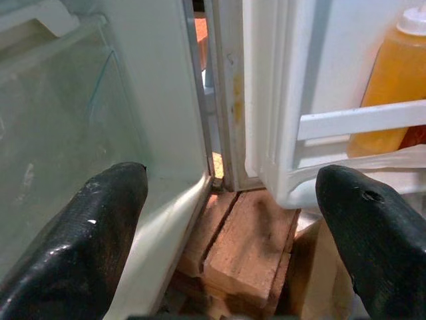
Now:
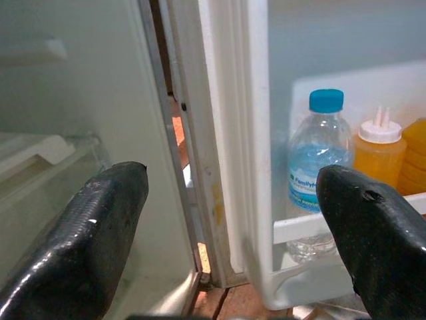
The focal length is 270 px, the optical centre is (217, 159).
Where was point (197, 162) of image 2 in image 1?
[219, 48]
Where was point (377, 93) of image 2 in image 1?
out of view
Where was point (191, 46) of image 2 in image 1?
out of view
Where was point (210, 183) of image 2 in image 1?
[232, 74]
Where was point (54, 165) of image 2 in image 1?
[57, 36]
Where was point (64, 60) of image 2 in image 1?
out of view
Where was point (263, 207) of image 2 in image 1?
[295, 89]
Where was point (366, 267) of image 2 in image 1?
on the gripper
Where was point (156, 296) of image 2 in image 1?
[169, 193]
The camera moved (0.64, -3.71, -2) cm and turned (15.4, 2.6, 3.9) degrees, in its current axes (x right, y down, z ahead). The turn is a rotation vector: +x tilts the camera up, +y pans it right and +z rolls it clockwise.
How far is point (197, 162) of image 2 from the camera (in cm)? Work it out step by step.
Same point in image 1: (219, 48)
Lens distortion: small
Corrected for the turn = (219, 48) rotated by (-15.4, -2.6, -3.9) degrees = (202, 126)
Shift in y = 126 - 162 = -36 px
Pixels from centre = 126 - 159 = -33 px
Depth = (focal length × move down - pixels from centre × move ahead) / shift = (270 × (-3.71) - (-33) × (-2)) / (-36) = (-1001.7 - 66) / (-36) = -1067.7 / (-36) = 29.7 cm
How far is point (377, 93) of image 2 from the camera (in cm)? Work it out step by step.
Same point in image 1: out of view, so can't triangulate
Depth ≈ 26.7 cm
